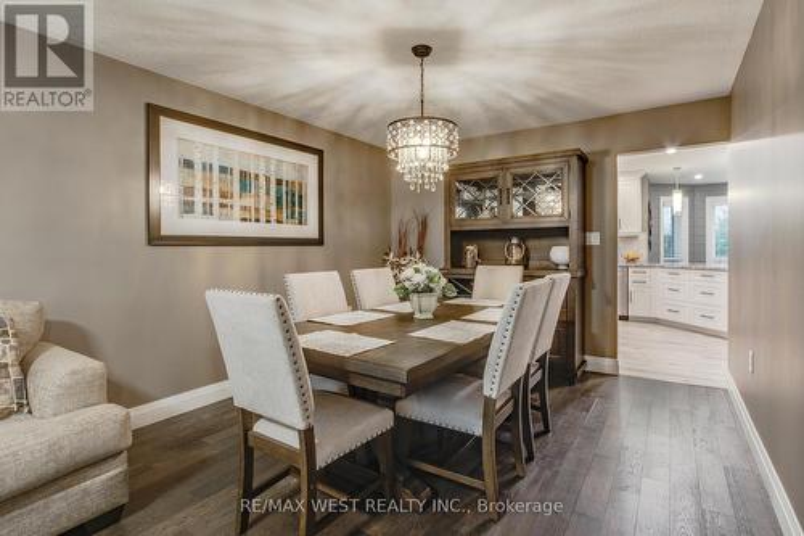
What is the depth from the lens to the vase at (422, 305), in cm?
268.2
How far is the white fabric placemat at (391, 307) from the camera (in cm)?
316.4
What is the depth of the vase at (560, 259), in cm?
401.6
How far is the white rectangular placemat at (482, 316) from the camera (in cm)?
273.6
